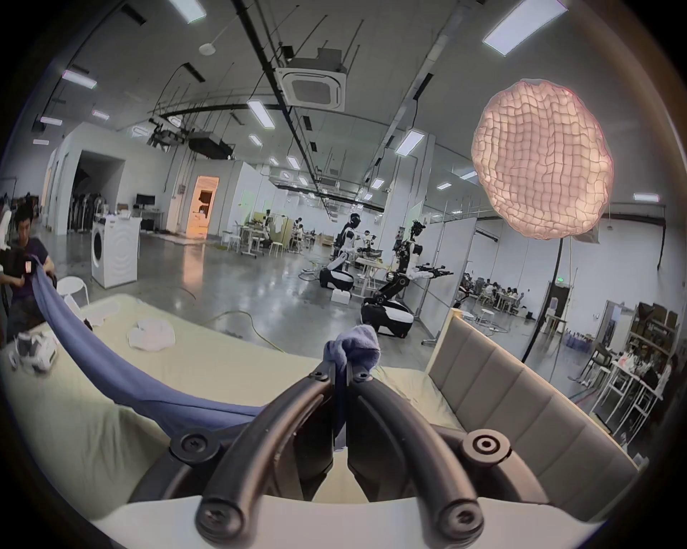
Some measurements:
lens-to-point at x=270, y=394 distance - 0.61 m
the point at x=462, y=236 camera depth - 2.41 m
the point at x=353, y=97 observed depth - 3.81 m
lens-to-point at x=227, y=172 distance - 5.55 m
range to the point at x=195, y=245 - 4.79 m
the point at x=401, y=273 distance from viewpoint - 2.53 m
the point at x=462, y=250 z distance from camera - 2.33 m
